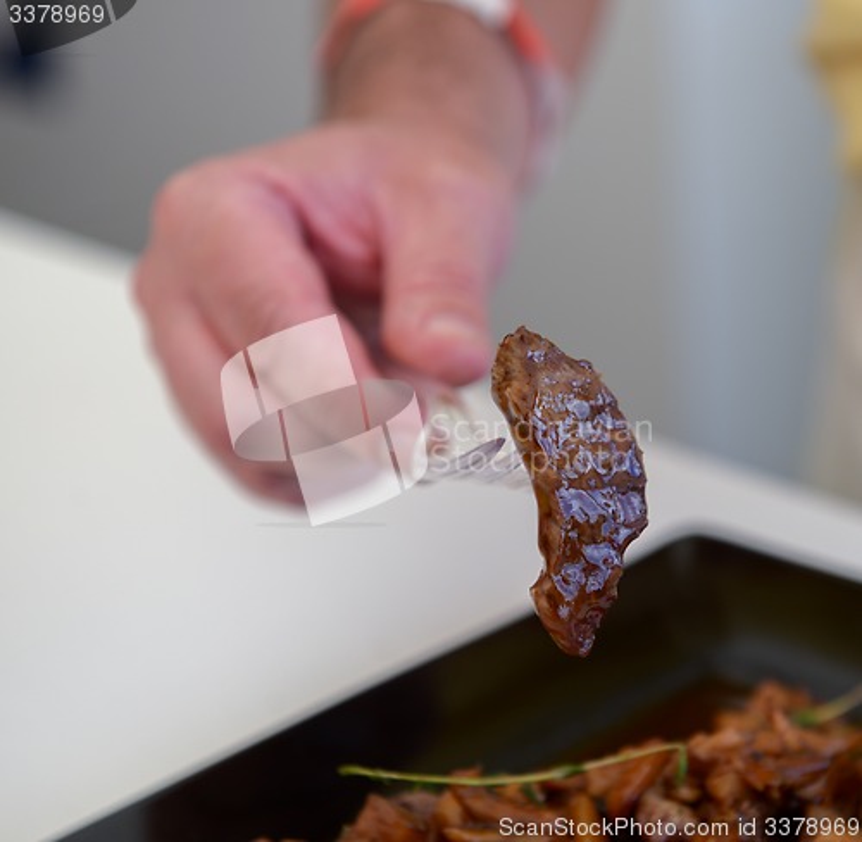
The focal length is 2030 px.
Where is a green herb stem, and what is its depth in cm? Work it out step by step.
Pixel: (524, 777)
Edge pixels: (342, 773), (687, 760)
Size in the image = √((687 − 342)² + (773 − 760)²) = 345 px
Physical size ≈ 8.0 cm
Distance from the camera = focal length × physical size / size in the image = 2030 × 8.0 / 345 = 47.1 cm
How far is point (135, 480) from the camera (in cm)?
69.7
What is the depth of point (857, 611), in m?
0.59
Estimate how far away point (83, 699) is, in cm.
58.0
